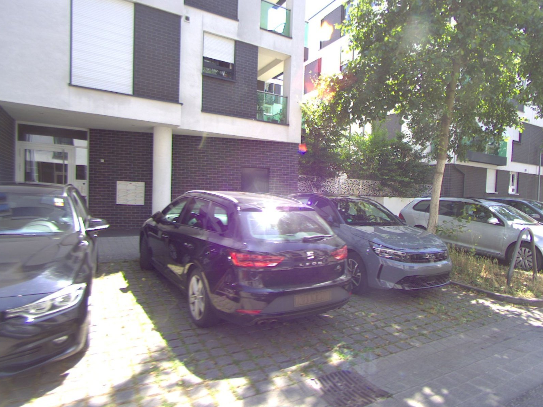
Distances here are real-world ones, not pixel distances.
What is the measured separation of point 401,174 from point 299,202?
12.0 metres

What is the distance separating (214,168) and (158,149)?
6.88 ft

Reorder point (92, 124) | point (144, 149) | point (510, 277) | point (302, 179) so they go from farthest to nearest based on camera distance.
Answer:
point (302, 179)
point (144, 149)
point (92, 124)
point (510, 277)

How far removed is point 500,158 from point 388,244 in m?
16.7

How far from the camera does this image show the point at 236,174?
11.4 metres

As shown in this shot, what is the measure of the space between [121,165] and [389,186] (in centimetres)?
1067

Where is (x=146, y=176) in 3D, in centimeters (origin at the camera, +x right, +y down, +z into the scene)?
(-400, -83, 1090)

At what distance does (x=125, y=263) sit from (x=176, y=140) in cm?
564

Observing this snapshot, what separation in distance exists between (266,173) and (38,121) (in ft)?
22.7

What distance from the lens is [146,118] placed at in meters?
8.89

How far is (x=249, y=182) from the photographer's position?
38.3 feet

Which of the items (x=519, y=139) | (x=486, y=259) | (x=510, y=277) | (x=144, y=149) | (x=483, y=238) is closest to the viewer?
(x=510, y=277)

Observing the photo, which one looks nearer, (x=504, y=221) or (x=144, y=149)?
(x=504, y=221)

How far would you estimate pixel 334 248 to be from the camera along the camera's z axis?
3.75 m

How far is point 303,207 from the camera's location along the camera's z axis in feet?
13.1

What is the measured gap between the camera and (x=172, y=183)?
11044 mm

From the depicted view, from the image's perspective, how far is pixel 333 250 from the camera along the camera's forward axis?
12.1 feet

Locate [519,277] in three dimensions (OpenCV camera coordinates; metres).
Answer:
(4.42, 1.26, 5.75)

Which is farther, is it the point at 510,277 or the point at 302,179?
the point at 302,179

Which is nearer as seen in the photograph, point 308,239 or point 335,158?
point 308,239

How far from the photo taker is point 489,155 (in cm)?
1698

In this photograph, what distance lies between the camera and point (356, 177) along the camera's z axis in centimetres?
1356

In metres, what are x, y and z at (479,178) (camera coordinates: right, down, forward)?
(11.21, -1.29, 17.53)
